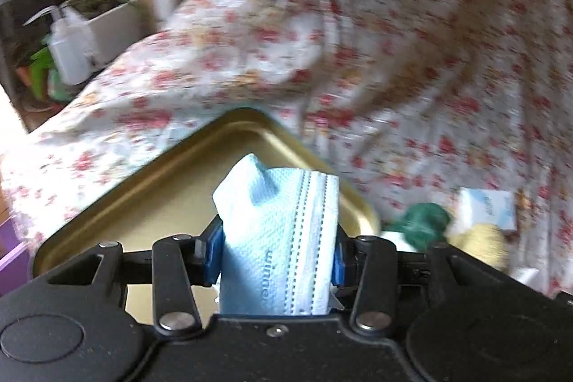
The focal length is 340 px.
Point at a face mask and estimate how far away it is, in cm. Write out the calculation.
Position in the image: (281, 242)
Opposite edges: (222, 233), (336, 244)
Apparent size = sqrt((336 - 222)**2 + (244 - 233)**2) = 115 px
Physical size ~ 4.2 cm
Distance from the camera = focal length * physical size / apparent size = 340 * 4.2 / 115 = 12.4 cm
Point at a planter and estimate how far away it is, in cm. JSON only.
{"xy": [113, 23], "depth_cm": 49.3}
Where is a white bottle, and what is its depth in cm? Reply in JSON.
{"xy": [66, 50], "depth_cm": 48.5}
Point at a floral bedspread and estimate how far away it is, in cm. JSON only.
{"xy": [431, 54], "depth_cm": 41.5}
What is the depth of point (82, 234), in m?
0.269
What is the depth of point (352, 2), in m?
0.378
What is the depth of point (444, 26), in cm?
41.6
